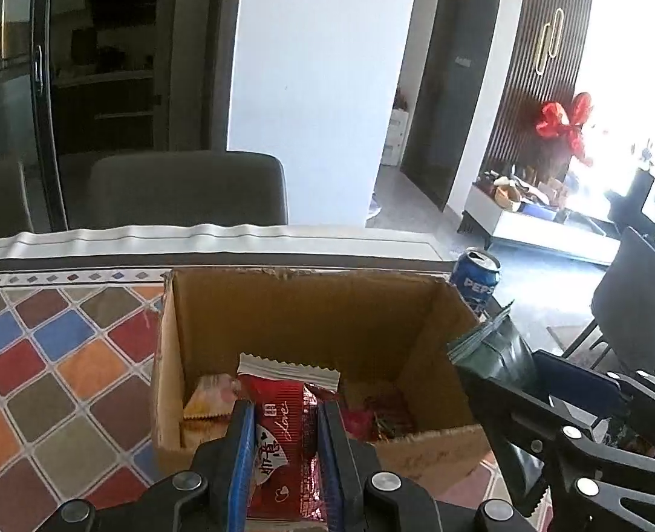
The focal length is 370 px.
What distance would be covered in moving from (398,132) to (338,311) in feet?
11.352

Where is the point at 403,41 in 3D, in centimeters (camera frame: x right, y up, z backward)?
(29.6, 83.3, -117.5)

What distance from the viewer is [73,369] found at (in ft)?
1.055

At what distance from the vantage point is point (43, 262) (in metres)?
0.458

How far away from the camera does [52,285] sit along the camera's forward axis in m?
0.422

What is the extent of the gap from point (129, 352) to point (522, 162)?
2763 millimetres

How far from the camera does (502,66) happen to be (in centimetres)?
205.3

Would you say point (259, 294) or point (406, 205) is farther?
point (406, 205)

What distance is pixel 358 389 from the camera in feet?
1.196

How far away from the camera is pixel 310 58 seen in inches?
45.24

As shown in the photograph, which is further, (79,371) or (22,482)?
(79,371)

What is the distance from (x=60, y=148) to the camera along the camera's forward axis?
102.58 inches

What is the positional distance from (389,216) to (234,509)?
8.631 ft

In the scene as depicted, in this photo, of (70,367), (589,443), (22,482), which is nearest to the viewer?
(589,443)

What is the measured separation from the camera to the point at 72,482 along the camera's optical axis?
0.224 meters

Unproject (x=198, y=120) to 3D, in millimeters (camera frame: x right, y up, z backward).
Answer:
(-490, 590, -1332)

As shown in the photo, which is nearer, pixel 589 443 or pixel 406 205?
pixel 589 443

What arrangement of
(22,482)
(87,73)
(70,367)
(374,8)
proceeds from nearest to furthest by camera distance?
(22,482)
(70,367)
(374,8)
(87,73)

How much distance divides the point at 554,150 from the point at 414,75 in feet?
5.086

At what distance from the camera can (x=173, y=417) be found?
21.3cm

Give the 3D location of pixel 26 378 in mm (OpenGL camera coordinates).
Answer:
(-325, -112, -293)

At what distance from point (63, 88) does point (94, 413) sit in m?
3.363

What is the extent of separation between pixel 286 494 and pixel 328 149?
1.371 m
